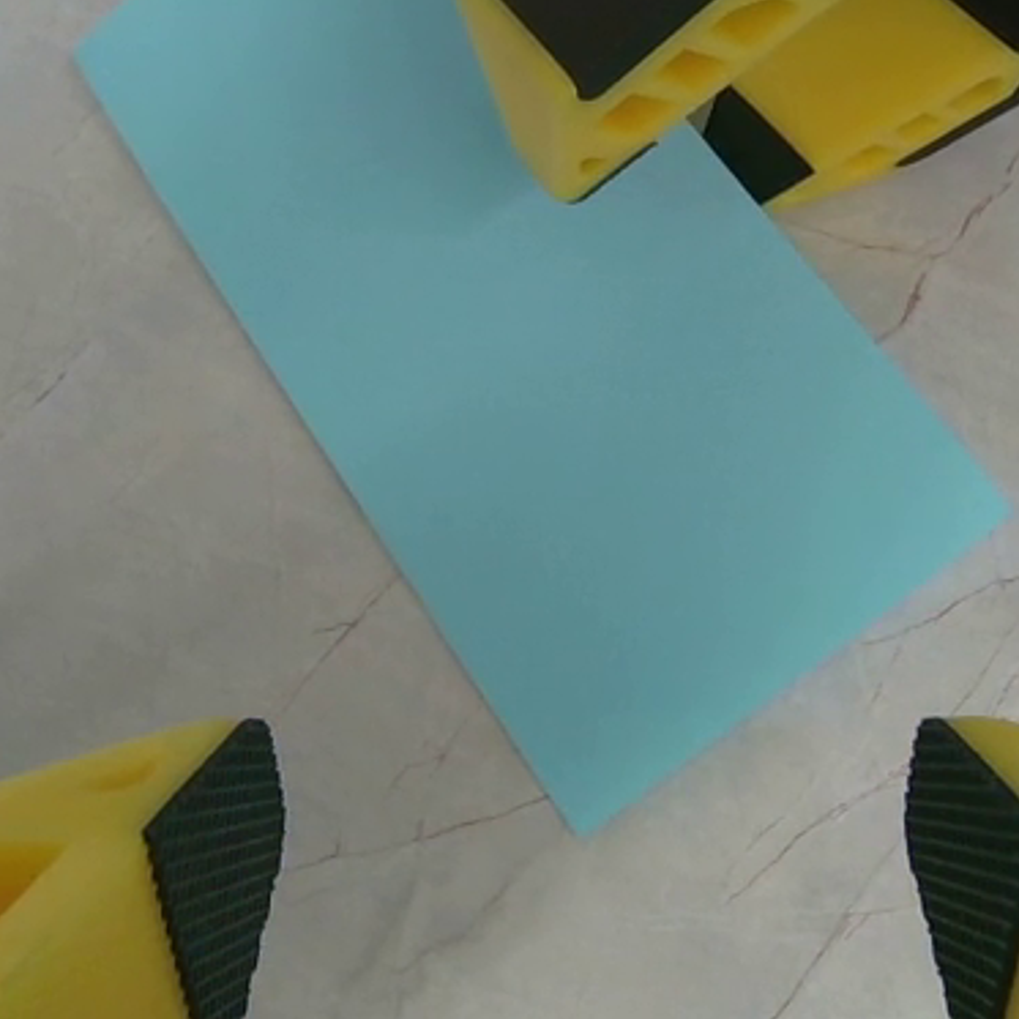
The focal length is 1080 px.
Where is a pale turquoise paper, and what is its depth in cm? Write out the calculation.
Location: (643, 468)
Endpoints: (320, 445), (706, 153)
Apparent size = √((706 - 320)² + (445 - 153)²) = 484 px
Physical size ≈ 9.8 cm
Depth = focal length × physical size / apparent size = 1080 × 9.8 / 484 = 21.9 cm
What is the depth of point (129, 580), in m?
0.205
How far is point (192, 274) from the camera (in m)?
0.223
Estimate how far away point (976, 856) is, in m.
0.079
